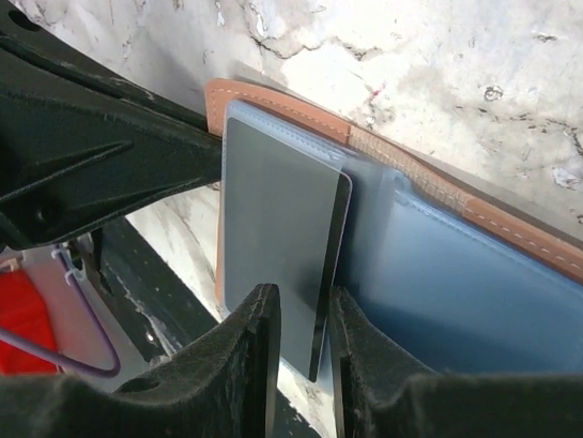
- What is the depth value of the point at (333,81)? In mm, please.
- 134 millimeters
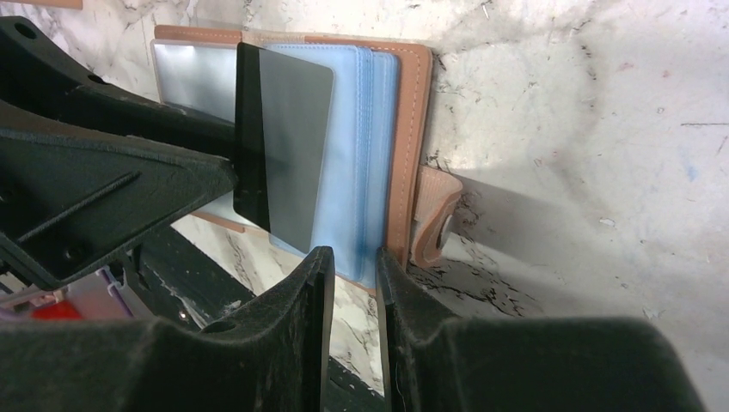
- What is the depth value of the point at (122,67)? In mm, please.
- 279 millimeters
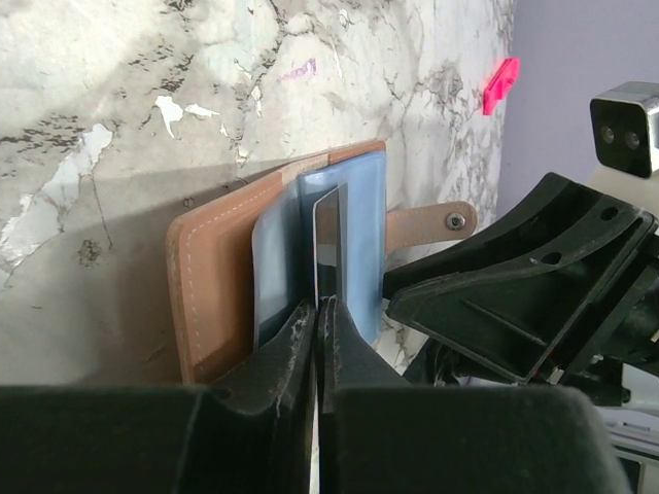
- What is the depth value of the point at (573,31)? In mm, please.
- 593 millimeters
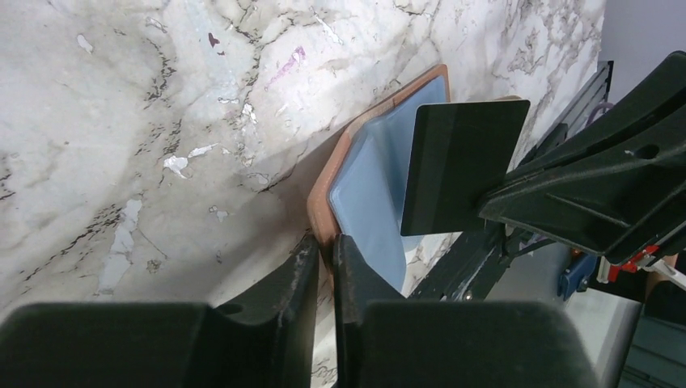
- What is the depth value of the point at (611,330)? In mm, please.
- 2180 millimeters
